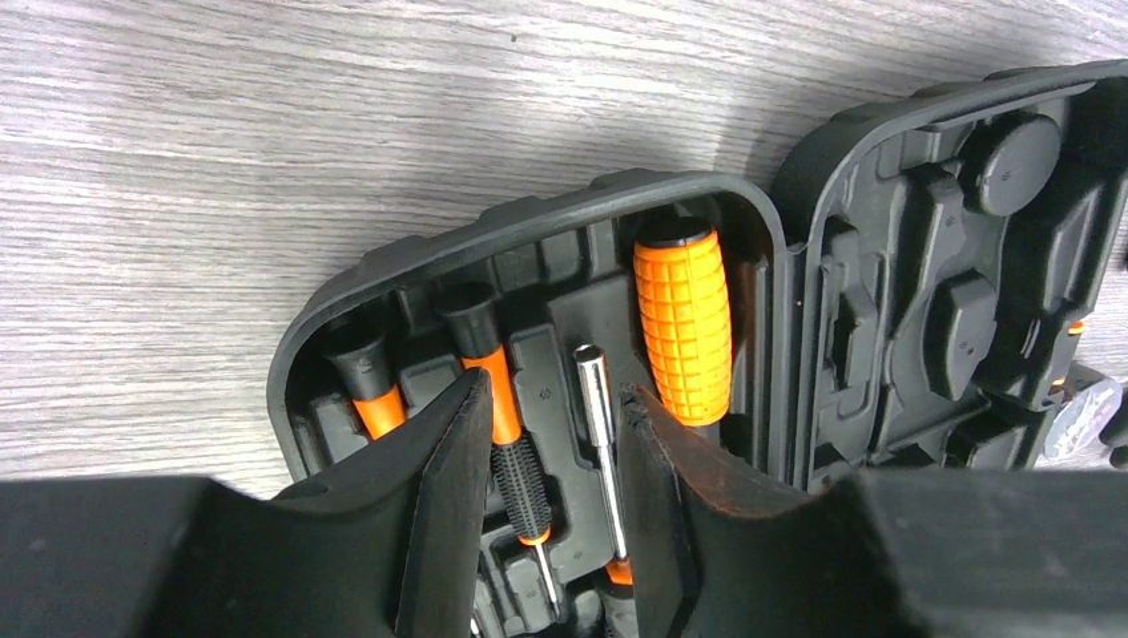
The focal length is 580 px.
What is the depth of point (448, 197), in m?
0.156
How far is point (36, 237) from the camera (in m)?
0.128
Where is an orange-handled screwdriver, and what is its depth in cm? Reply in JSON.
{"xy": [463, 306], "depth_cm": 14.4}
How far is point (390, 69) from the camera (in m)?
0.138
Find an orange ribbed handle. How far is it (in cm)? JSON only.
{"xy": [679, 271], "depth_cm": 15.9}
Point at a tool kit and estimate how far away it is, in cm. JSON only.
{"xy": [840, 313], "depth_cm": 20.7}
